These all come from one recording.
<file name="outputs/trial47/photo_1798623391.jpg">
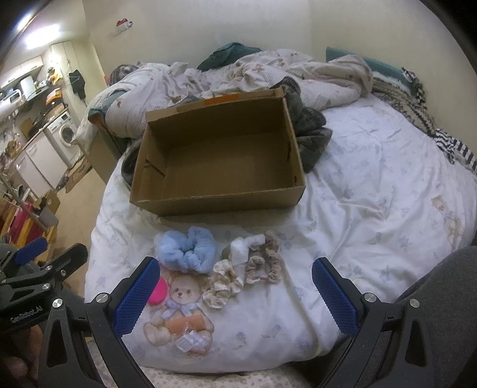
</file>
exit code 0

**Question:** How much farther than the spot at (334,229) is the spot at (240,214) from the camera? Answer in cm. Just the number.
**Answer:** 5.8

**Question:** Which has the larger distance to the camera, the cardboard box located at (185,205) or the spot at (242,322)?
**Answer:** cardboard box located at (185,205)

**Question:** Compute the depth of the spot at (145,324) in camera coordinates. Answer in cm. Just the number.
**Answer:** 21.7

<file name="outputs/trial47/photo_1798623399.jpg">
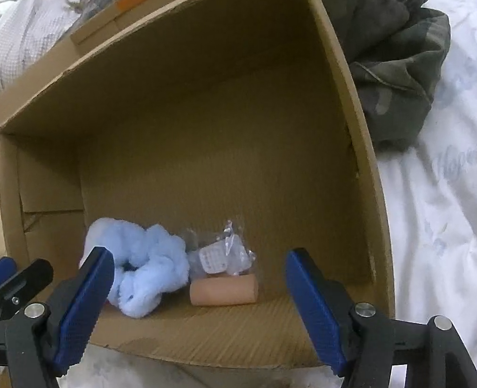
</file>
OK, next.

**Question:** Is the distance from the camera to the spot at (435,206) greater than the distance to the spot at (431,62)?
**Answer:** yes

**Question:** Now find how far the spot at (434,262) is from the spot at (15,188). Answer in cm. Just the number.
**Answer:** 35.4

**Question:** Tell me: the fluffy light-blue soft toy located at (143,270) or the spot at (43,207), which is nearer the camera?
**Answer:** fluffy light-blue soft toy located at (143,270)

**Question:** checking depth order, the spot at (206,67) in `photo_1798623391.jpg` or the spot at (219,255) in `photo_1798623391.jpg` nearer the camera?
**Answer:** spot at (219,255) in `photo_1798623391.jpg`

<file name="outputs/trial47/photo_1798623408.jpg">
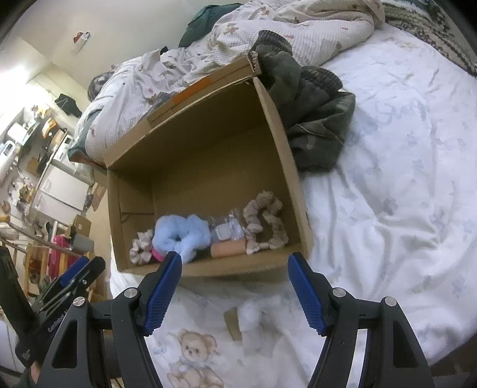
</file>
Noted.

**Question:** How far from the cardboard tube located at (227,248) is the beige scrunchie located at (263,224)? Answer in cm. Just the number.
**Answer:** 5.9

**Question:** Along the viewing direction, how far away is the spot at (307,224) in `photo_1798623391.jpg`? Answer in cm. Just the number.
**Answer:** 28.8

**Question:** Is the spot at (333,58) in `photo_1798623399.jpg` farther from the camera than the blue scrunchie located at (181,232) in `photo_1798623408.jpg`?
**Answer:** no

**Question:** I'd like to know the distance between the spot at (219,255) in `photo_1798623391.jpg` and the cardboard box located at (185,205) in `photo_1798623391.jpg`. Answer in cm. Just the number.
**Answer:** 9.8

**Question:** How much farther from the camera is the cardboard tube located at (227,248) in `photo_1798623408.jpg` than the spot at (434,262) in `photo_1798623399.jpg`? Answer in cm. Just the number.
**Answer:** 7.7

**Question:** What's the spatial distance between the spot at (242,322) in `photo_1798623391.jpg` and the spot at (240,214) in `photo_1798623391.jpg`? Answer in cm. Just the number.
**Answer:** 18.6

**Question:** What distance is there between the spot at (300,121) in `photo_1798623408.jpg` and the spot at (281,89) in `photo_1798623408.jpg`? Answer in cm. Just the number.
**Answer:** 5.4

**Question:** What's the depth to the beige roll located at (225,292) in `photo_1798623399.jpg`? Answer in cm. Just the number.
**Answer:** 20.4

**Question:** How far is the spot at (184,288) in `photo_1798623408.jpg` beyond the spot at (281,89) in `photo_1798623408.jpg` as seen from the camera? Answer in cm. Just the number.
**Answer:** 4.4

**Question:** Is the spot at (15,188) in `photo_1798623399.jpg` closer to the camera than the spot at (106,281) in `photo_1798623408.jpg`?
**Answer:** yes

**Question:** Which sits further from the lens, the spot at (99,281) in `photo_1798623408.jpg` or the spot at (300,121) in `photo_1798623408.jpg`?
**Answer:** spot at (99,281) in `photo_1798623408.jpg`

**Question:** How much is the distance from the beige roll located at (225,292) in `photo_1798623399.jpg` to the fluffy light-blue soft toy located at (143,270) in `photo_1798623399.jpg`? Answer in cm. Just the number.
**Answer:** 6.4

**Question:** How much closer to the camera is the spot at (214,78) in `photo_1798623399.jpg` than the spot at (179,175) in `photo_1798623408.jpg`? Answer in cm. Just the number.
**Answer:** 11.3

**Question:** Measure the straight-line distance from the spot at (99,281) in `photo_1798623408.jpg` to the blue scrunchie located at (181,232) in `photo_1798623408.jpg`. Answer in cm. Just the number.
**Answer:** 160.9

